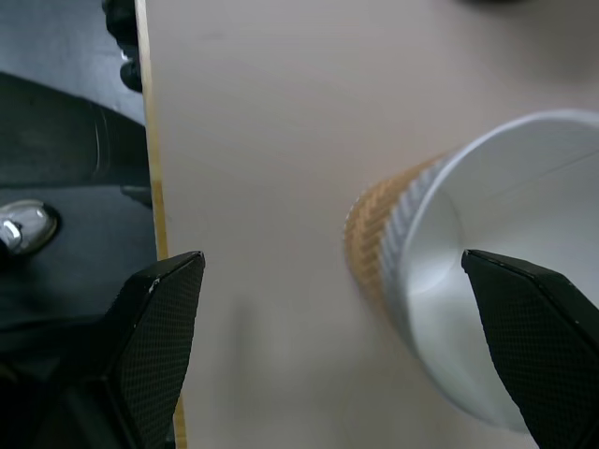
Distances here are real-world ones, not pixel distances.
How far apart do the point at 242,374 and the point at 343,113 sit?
127mm

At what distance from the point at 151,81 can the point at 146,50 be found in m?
0.01

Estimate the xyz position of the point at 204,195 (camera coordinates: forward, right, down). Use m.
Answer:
(0.163, -0.040, -0.013)

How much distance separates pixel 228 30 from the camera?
0.16m

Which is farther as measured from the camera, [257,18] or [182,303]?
[257,18]

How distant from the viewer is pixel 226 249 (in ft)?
0.54

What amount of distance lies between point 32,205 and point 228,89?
0.67 metres

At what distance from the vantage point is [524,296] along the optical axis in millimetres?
76

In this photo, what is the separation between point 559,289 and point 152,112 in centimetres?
15.4

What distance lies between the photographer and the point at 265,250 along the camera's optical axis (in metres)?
0.17

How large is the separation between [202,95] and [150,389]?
0.419 feet

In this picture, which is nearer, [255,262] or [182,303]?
[182,303]

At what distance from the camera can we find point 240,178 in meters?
0.16

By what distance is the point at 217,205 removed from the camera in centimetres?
16.4

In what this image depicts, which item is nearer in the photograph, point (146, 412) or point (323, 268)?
point (146, 412)

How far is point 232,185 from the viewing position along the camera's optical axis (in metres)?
0.16

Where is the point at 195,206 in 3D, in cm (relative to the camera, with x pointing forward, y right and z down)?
(16.2, -4.4, -0.8)

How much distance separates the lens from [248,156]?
0.540 ft

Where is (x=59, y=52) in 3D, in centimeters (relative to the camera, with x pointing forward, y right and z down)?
(73.1, -47.0, -34.3)

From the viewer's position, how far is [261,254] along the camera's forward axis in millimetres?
168

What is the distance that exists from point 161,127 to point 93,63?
743 mm
